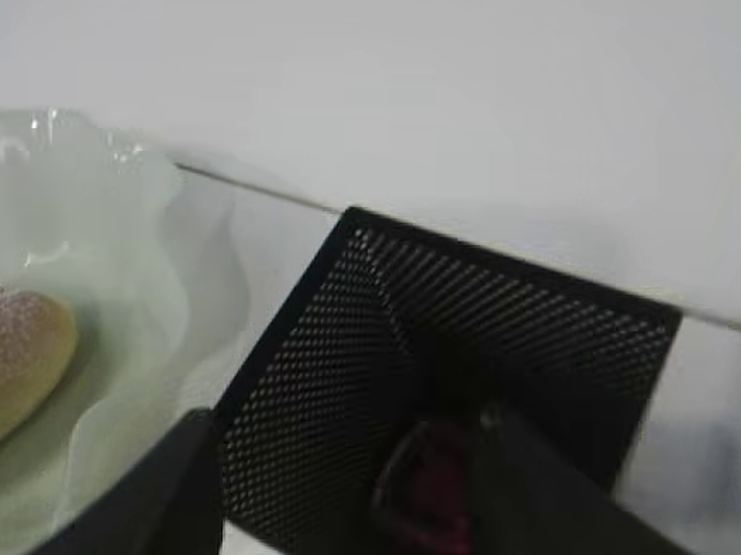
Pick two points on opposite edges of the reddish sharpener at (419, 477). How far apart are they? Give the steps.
Real size ≈ 3.6 cm
Edges: (419, 423), (419, 545)
Size in the image = 545 − 423 = 122 px
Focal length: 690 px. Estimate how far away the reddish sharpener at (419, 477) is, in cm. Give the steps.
Distance = focal length × real size / size in the image = 690 × 3.6 / 122 = 20.4 cm
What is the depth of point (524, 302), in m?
0.145
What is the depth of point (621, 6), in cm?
32.4
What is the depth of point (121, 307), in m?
0.294
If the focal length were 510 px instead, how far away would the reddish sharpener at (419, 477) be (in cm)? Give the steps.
Distance = focal length × real size / size in the image = 510 × 3.6 / 122 = 15.0 cm
